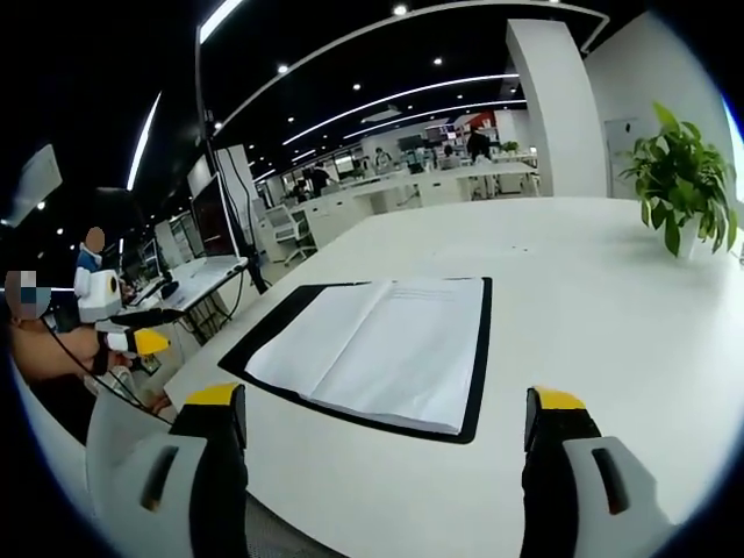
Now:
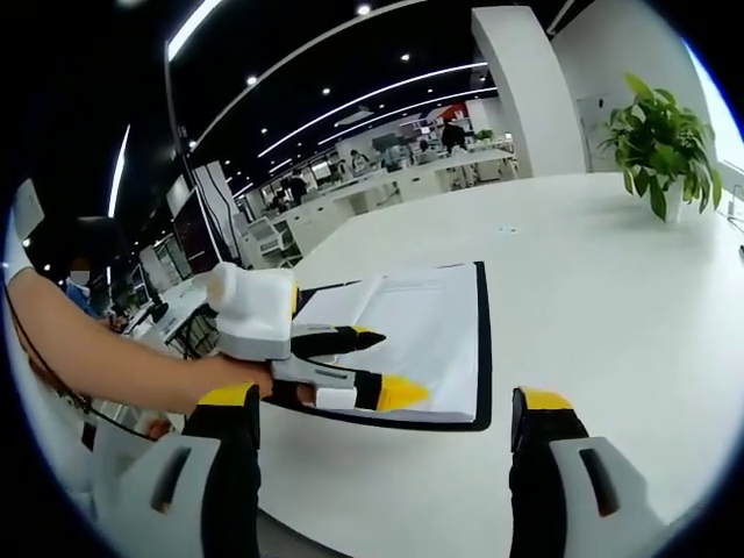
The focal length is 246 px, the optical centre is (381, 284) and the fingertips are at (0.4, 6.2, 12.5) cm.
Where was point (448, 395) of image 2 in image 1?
[438, 406]
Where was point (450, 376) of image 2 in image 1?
[443, 387]
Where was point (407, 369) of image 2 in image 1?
[404, 375]
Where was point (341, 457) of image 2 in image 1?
[332, 452]
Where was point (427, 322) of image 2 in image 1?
[429, 332]
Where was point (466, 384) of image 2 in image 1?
[457, 396]
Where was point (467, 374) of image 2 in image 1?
[460, 387]
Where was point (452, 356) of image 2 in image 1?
[447, 368]
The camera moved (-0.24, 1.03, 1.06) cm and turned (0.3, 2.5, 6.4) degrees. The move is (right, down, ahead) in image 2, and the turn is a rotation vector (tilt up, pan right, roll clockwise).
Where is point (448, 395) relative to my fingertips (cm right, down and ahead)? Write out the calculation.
Same point in image 1: (438, 406)
Lens distortion: too large to triangulate
Estimated depth ≈ 21.5 cm
Right of the camera ≈ 6.5 cm
Down from the camera ≈ 10.8 cm
From the fingertips = (right, down, depth) - fingertips = (6.5, 10.8, 21.5) - (0.4, 6.2, 12.5) = (6.1, 4.6, 9.0) cm
Is that point where the fingertips would close? no
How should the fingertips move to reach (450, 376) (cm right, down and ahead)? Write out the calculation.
Same point in image 1: (443, 387)
Lens distortion: small
Corrected for the turn = (443, 387) rotated by (-0.3, -2.5, -6.4) degrees = (443, 380)
Disparity in x = 443 - 450 = -7 px, too small to triangulate
Estimated depth ≈ 23.5 cm
Right of the camera ≈ 7.1 cm
Down from the camera ≈ 9.5 cm
From the fingertips = (right, down, depth) - fingertips = (7.1, 9.5, 23.5) - (0.4, 6.2, 12.5) = (6.7, 3.3, 11.0) cm
Is that point where the fingertips would close? no
